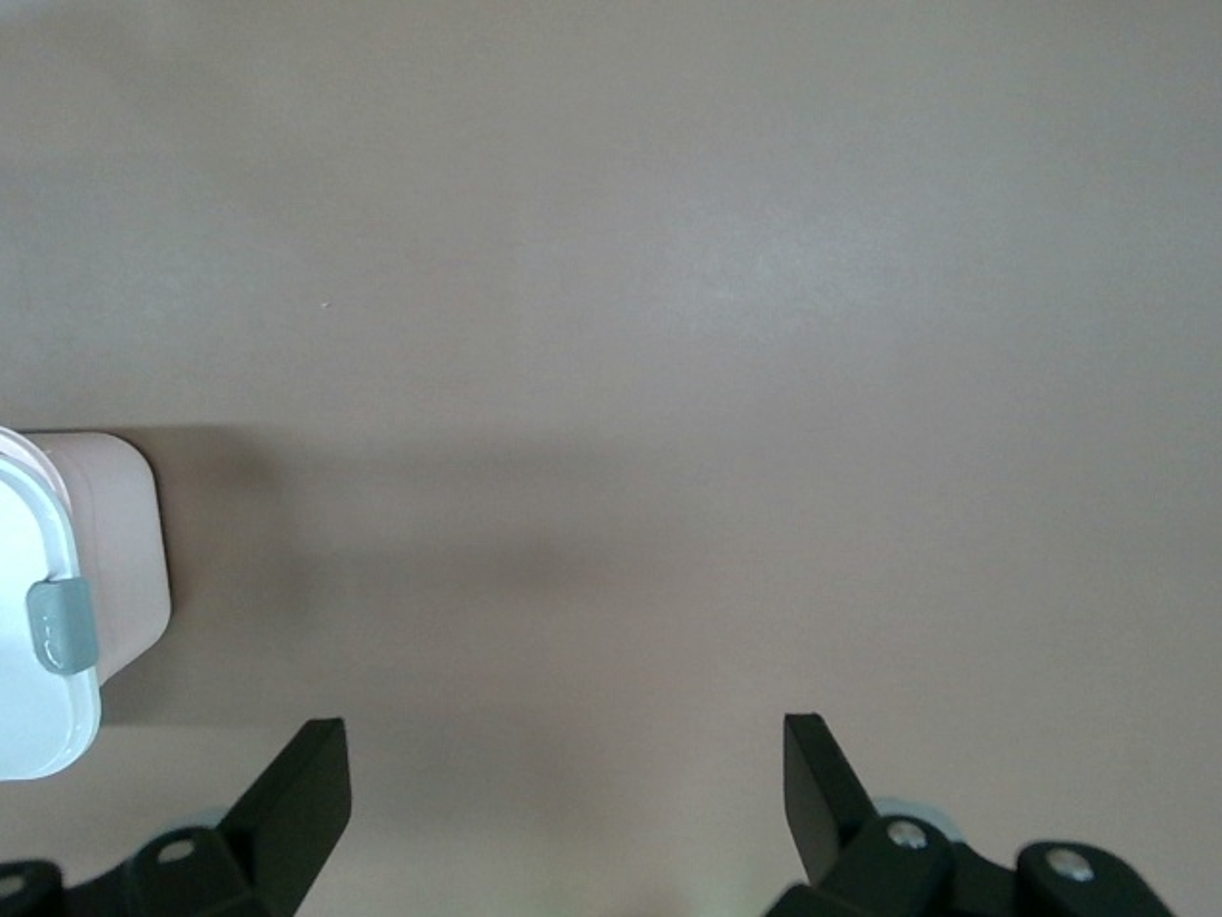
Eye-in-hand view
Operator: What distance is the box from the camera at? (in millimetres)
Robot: 558
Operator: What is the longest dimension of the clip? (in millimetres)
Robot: 67
